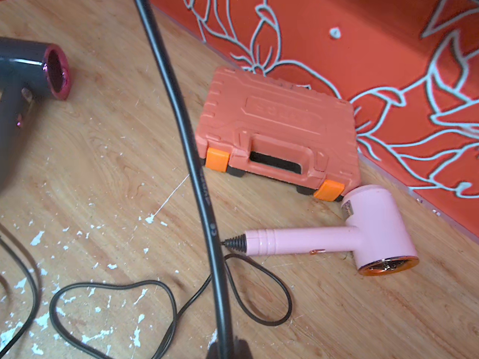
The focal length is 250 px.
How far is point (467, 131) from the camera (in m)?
0.395
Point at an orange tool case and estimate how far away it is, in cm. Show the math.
Pixel: (275, 130)
Edge pixels: (202, 112), (357, 155)
Apparent span = sqrt((357 - 202)**2 + (155 - 112)**2) = 161 px
True span ~ 25.9 cm
Depth = focal length * true span / apparent span = 250 * 25.9 / 161 = 40.2 cm
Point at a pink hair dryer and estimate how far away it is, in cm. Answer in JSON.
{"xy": [373, 234], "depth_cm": 34.6}
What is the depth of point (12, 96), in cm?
36.6
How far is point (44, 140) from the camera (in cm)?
39.2
